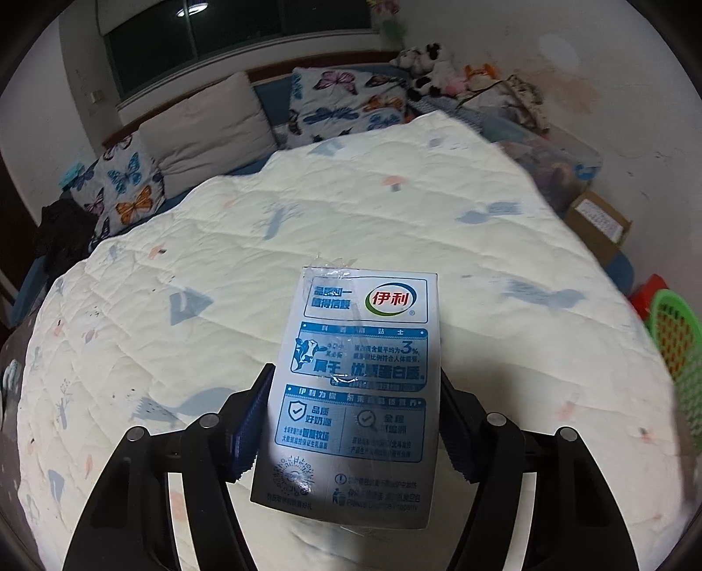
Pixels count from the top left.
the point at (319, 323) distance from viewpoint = 10.8 cm
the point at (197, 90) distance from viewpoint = 119.5 cm
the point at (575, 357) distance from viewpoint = 14.3 cm
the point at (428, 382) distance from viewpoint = 8.9 cm
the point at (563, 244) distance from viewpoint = 20.7 cm
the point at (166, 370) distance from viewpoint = 16.8 cm
